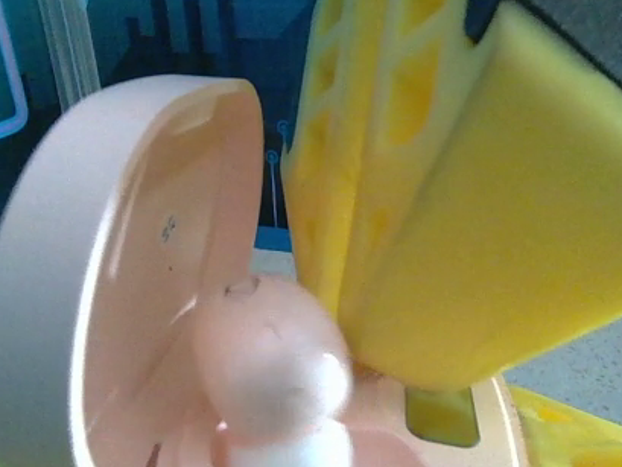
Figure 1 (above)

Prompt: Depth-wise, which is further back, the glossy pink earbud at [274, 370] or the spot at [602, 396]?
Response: spot at [602, 396]

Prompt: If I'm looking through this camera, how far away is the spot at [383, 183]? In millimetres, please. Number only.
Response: 62

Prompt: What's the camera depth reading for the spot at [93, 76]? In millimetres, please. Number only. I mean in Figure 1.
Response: 749

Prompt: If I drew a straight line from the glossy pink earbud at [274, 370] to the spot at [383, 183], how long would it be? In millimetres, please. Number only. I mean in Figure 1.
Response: 23

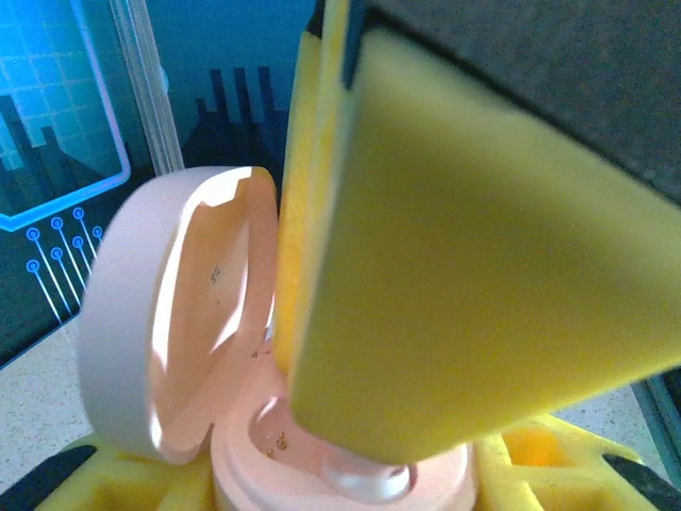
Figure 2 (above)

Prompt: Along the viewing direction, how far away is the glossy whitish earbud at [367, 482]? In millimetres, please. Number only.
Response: 61

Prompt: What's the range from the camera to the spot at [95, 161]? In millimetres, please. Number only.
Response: 628

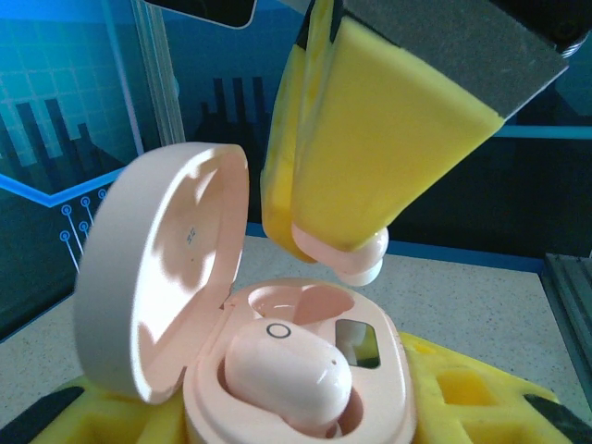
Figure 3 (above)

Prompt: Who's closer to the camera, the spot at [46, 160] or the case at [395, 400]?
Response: case at [395, 400]

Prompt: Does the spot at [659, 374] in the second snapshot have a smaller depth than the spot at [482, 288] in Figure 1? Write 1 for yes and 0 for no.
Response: 0

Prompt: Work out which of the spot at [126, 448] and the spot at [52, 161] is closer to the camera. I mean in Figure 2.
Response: spot at [126, 448]

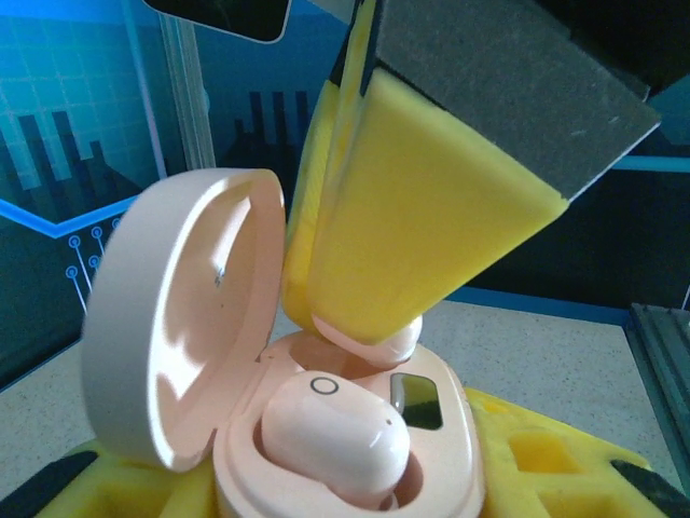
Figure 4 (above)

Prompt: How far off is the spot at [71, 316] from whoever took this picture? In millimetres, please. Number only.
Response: 595

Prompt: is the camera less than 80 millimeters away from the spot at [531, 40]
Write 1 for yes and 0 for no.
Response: 1

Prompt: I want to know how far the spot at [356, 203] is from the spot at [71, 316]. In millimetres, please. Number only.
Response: 669

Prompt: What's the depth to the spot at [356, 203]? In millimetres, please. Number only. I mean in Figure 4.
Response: 61

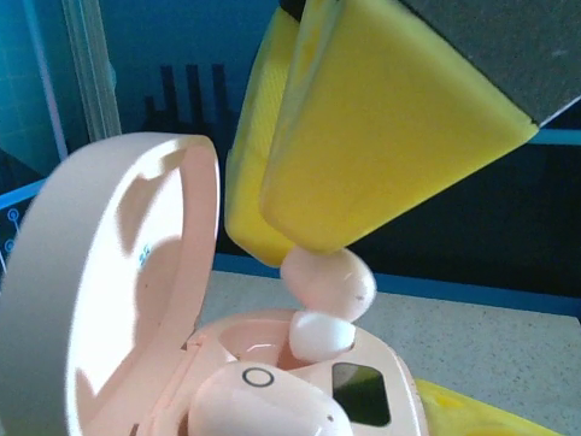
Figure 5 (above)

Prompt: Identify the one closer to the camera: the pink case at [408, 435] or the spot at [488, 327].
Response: pink case at [408, 435]

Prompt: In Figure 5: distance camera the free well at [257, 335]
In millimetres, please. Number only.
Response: 87

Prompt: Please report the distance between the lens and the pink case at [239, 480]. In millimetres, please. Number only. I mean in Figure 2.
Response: 60

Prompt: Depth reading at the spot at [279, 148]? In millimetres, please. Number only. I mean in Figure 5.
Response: 75

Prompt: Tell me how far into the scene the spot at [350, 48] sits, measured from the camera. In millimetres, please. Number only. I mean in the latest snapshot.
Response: 64

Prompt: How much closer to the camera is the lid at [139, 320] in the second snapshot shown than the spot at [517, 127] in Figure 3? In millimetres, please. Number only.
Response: 485

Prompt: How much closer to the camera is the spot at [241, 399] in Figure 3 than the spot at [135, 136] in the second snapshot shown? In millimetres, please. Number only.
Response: 637

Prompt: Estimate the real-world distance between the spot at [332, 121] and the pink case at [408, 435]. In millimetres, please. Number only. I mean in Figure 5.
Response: 44

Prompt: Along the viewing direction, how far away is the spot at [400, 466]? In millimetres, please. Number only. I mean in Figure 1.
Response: 70

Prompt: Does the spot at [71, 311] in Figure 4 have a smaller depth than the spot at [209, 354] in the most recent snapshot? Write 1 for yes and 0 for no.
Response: 0

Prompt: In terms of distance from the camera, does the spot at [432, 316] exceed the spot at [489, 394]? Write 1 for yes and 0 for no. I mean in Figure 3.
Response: 1

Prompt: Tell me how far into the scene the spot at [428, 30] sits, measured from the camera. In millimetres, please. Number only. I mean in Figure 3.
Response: 61

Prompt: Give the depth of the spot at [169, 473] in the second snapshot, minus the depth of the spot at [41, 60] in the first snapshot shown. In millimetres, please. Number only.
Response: -651

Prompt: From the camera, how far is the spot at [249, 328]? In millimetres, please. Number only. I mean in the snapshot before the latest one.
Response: 88

